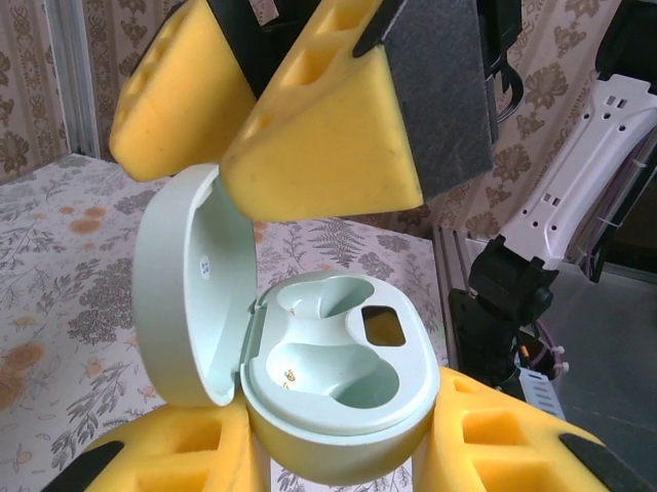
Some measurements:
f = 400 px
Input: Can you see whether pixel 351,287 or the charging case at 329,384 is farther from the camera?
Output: Pixel 351,287 is further.
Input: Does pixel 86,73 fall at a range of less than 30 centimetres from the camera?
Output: no
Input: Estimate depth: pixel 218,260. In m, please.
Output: It's roughly 0.086 metres from the lens.
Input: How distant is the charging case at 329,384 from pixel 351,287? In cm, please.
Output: 3.4 centimetres or so.
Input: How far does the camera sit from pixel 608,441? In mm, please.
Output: Approximately 440 millimetres.
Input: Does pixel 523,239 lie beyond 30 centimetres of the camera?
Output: yes
